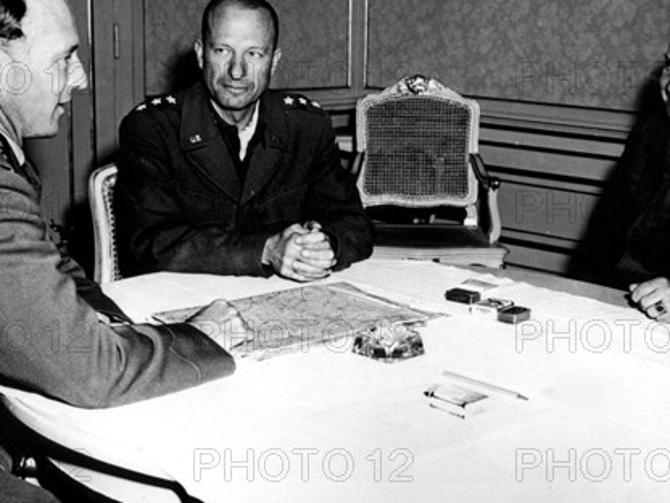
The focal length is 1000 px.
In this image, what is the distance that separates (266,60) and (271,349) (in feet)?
4.61

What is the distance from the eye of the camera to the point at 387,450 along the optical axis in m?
1.50

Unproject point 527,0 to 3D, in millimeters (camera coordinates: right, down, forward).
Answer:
(1055, -1371, 5513)

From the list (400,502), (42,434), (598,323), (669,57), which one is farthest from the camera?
(669,57)

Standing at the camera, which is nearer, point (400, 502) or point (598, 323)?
point (400, 502)

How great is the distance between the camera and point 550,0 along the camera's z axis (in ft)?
17.8

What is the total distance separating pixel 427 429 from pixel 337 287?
35.9 inches

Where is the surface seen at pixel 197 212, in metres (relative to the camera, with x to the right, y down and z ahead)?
(-0.43, -0.12, 3.12)

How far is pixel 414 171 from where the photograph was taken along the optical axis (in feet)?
16.9

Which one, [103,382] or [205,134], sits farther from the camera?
[205,134]

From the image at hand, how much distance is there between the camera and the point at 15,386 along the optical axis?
1.77m

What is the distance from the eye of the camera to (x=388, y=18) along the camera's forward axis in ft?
20.0

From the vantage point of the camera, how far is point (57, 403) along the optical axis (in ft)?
5.58

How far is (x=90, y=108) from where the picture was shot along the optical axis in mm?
4991

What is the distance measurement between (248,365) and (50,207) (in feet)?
11.0

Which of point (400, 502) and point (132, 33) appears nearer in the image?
point (400, 502)

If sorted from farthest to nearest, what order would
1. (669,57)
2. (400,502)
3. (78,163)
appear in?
(78,163) > (669,57) > (400,502)

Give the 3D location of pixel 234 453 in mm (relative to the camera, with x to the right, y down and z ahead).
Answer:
(-154, 309, 1528)

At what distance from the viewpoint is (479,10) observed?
18.8 ft

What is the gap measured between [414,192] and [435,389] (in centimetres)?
349

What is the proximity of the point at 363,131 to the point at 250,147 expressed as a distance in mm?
1963

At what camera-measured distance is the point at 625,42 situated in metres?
5.17

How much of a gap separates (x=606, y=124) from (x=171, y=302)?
3503 mm
